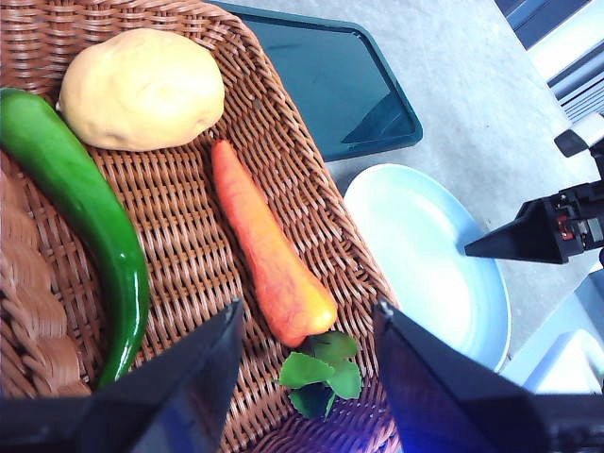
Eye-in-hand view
Query: Determine the left-right offset of the yellow-brown potato from the fingertips. (Unit: centimetres)
Result: left by 8.8 centimetres
Query: Is the target, the long green pepper, left or right of where the fingers are?
Result: left
Query: wrist camera vertical offset from the gripper's centerline to the yellow-brown potato
(Unit: centimetres)
Result: up by 6.0 centimetres
Query: Measure the sideways offset of the brown wicker basket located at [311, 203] from the jaws. (Unit: centimetres)
Result: right by 0.2 centimetres
Query: I need the distance between the fingertips and the carrot. (Unit: centimetres)
Result: 13.1 centimetres
